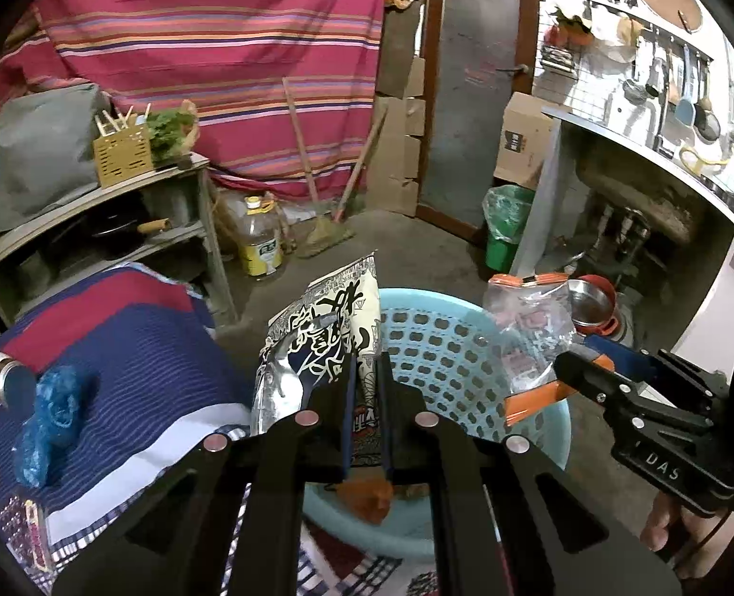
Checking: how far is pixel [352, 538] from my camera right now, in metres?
In camera coordinates, pixel [352, 538] has a depth of 0.118 metres.
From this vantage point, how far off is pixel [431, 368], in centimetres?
The range from the camera to pixel [431, 368] is 34.6 centimetres.
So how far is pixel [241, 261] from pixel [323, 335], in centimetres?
Pixel [323, 335] lies at a distance from pixel [241, 261] of about 105.7 centimetres.
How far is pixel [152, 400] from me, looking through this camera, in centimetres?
In camera coordinates, pixel [152, 400] has a depth of 18.1 centimetres.
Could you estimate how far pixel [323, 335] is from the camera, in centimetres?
The distance from the camera to pixel [323, 335] is 13.8 centimetres.
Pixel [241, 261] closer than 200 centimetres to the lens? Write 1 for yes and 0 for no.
1
